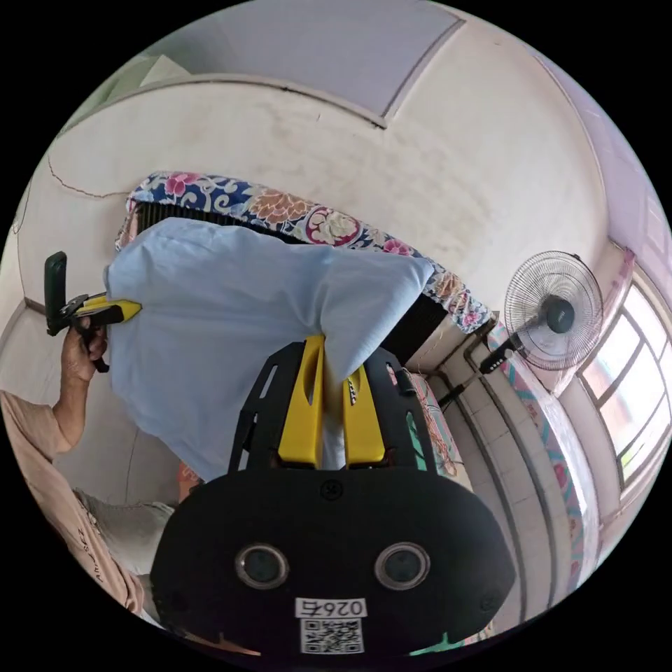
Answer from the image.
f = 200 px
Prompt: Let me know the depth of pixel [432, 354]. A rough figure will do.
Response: Close to 148 cm.

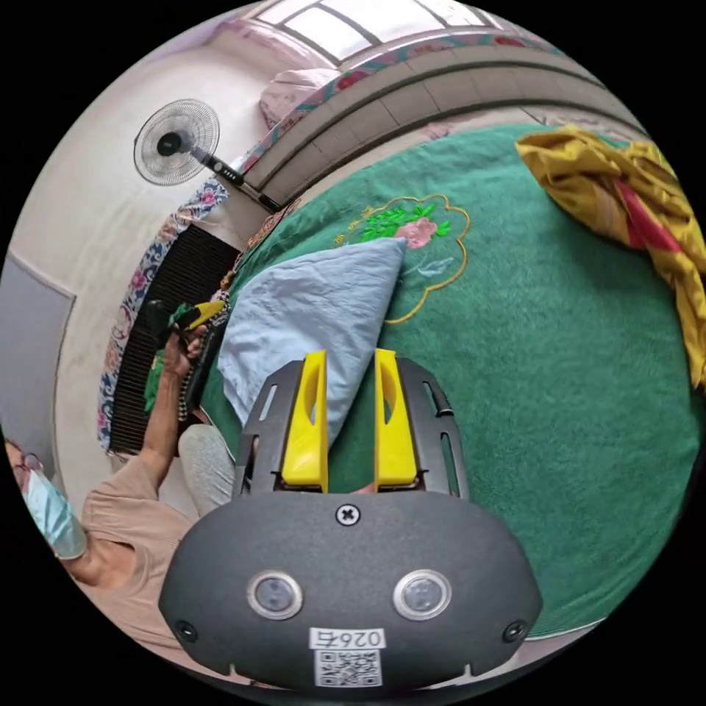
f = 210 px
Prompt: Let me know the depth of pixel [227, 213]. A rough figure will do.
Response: Close to 125 cm.

